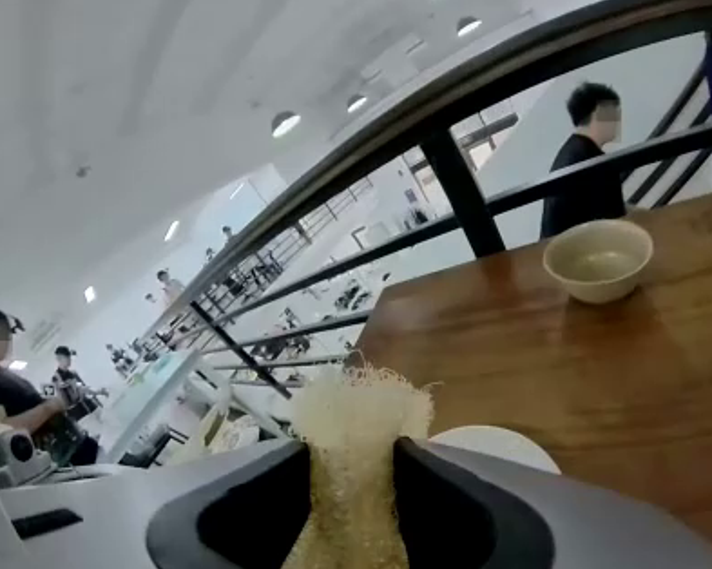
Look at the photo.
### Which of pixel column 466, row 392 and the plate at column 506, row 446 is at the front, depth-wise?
the plate at column 506, row 446

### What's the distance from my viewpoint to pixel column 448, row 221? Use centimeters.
roughly 52cm

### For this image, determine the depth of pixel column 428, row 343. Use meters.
roughly 0.36m

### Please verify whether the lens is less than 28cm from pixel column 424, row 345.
nope

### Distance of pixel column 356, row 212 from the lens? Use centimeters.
roughly 577cm

